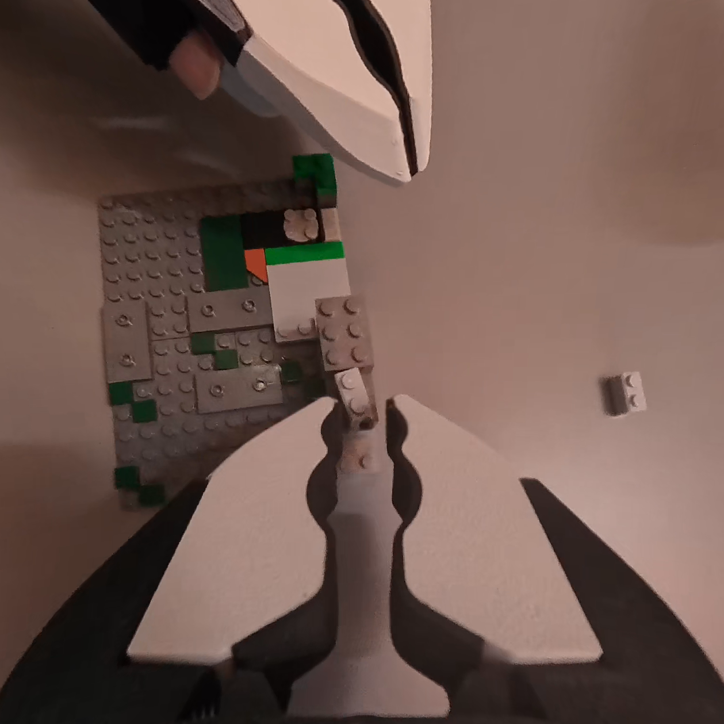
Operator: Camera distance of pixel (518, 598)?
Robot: 6.5cm
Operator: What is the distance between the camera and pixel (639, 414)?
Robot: 19.1cm
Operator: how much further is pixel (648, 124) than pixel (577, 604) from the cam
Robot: 17.1cm
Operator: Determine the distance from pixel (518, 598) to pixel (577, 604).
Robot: 0.9cm
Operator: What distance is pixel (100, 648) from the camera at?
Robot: 5.8cm
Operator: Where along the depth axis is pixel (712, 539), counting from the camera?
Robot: 17.6cm
